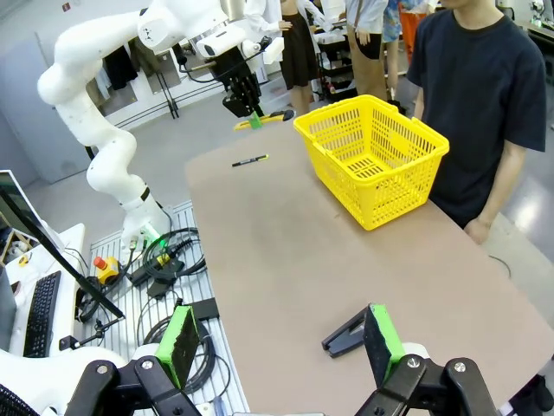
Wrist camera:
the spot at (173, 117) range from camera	405 centimetres
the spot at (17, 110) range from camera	277 centimetres
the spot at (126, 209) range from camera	100 centimetres
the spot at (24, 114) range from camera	285 centimetres
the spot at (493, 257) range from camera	151 centimetres
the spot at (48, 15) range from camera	271 centimetres
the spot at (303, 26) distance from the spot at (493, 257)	211 centimetres
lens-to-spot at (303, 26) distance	214 centimetres
